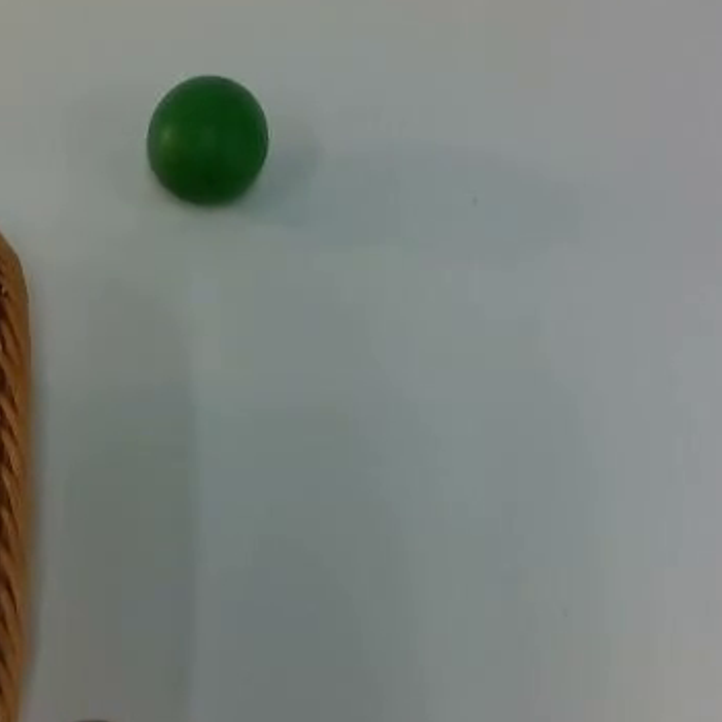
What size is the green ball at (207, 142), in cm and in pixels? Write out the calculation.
True size ≈ 4.2 cm
Edge pixels: (207, 77), (207, 203)
Size in the image = 203 − 77 = 126 px
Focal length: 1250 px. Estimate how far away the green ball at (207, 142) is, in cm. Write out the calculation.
Distance from the camera = focal length × true size / size in the image = 1250 × 4.2 / 126 = 41.7 cm
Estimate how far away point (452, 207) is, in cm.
46.6
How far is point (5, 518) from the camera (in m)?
0.35
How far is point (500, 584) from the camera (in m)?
0.41
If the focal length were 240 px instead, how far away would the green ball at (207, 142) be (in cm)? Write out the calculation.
Distance from the camera = focal length × true size / size in the image = 240 × 4.2 / 126 = 8.0 cm
